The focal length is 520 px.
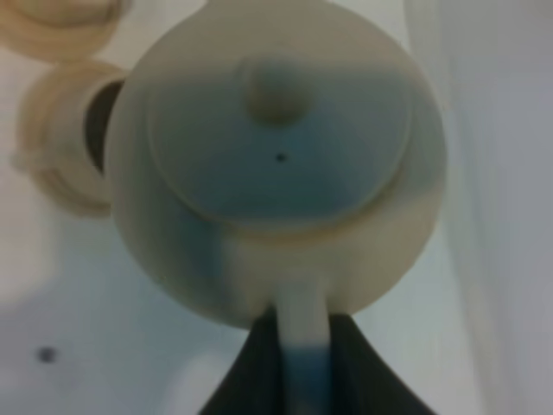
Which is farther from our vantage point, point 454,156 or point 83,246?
point 454,156

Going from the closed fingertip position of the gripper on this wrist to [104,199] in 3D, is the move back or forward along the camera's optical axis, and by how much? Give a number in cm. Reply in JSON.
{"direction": "forward", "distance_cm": 14.0}

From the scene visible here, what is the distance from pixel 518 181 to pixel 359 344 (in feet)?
1.40

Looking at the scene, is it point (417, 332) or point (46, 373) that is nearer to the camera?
point (46, 373)

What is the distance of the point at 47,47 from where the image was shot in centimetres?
24.4

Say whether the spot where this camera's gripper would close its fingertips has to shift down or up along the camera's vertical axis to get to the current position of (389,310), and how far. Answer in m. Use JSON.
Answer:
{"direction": "down", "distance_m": 0.054}

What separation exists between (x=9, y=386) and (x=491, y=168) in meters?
0.42

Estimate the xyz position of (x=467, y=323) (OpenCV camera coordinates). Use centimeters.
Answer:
(18.5, 11.2, 52.0)

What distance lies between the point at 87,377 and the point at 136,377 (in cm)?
2.7

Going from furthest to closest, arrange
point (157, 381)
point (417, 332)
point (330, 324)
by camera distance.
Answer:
point (417, 332) → point (157, 381) → point (330, 324)

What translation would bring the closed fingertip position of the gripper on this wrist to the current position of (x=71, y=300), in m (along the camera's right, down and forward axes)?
(-0.103, 0.015, 0.138)

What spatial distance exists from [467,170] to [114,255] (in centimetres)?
35.6

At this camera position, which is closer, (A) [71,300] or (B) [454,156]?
(A) [71,300]

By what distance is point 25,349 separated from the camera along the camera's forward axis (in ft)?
0.80

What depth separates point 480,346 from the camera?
0.54 metres

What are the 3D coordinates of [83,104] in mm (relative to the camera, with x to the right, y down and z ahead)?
(-79, -43, 215)

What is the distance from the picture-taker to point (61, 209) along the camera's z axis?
0.25 metres

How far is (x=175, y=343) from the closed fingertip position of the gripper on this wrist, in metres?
0.20

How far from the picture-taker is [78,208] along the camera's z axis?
258mm

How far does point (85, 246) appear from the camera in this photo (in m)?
0.26

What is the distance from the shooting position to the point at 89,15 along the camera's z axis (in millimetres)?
257

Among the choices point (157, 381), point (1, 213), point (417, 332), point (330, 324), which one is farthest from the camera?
point (417, 332)

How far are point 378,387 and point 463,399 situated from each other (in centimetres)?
47.7

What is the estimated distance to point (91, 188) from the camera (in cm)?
24.6

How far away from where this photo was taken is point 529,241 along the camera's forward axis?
1.598 ft

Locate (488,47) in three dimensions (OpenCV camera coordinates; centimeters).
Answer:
(17.7, -13.6, 44.8)

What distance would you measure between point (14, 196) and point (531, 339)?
0.48 m
